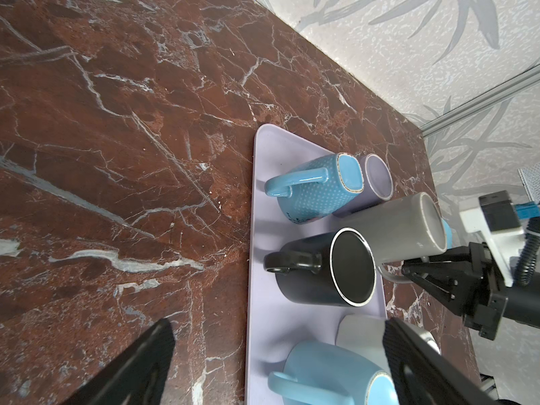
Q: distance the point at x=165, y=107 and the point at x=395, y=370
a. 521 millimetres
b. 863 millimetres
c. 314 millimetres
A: c
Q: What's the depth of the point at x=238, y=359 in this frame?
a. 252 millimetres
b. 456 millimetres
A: a
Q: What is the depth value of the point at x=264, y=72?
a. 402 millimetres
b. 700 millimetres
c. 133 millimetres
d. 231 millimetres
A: a
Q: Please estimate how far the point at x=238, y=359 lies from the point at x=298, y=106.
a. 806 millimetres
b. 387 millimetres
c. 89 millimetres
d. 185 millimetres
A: b
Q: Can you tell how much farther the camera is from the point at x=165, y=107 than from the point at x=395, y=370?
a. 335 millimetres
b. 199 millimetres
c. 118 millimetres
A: b
